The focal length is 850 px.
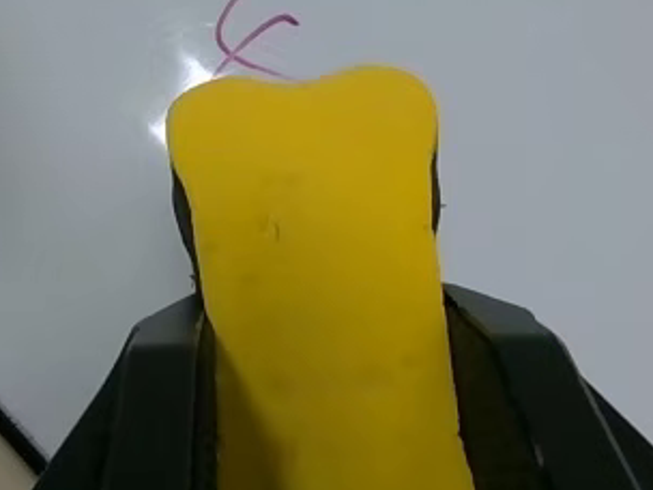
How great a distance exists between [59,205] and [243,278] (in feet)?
0.364

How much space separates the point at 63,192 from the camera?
19.0cm

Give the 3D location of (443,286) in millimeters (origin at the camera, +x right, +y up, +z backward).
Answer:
(13, -5, -99)

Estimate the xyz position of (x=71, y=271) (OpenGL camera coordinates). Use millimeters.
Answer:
(-57, -6, -184)

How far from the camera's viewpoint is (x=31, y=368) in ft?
0.586

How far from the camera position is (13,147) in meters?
0.195

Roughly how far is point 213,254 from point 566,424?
0.041 metres

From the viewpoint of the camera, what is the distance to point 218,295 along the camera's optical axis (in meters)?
0.091

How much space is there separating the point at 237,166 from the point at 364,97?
1.8 cm

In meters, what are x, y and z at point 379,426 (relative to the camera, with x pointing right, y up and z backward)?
(0.005, -0.018, -0.086)

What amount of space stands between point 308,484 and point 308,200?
0.032 meters

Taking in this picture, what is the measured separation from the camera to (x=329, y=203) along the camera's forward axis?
9.7cm

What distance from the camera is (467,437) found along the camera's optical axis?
0.285 ft

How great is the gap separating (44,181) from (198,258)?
112 millimetres

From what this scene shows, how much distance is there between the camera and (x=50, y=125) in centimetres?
19.5

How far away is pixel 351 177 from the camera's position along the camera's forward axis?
0.099 m

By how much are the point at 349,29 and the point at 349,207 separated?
0.106 m

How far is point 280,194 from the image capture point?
98 millimetres
